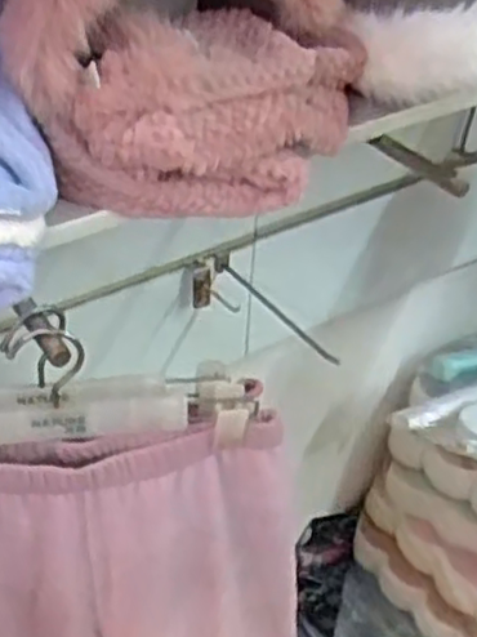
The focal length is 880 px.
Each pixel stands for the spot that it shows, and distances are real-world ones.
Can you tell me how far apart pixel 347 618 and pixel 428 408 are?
1.583 feet

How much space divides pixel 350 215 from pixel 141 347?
33.1 cm

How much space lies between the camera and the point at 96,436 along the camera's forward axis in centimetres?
67.1

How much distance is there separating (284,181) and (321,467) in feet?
3.279

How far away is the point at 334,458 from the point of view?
1.641 meters

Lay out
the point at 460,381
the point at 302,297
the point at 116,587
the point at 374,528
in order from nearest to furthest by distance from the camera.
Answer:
the point at 116,587
the point at 302,297
the point at 460,381
the point at 374,528

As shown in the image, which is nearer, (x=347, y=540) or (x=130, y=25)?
(x=130, y=25)

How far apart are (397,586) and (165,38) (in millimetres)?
1261

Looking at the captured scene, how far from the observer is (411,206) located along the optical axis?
1.242 m

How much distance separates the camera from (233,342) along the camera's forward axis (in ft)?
4.033

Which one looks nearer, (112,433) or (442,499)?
(112,433)

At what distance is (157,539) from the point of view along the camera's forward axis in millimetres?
771

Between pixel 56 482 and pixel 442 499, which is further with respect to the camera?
pixel 442 499

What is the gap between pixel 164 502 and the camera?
0.745m

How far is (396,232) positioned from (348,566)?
2.383 feet

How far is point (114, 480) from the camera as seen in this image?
0.711 metres

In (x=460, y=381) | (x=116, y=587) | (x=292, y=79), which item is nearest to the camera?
(x=292, y=79)

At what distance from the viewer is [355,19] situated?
743 millimetres

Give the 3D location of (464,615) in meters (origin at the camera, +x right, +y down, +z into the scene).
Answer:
(0.377, 0.497, 1.562)

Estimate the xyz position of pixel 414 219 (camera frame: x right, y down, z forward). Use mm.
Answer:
(250, -142, 1281)

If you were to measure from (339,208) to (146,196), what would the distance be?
0.526 m

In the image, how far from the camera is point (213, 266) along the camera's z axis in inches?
43.10

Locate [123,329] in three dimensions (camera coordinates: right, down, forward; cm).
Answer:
(-14.5, 1.3, 110.0)
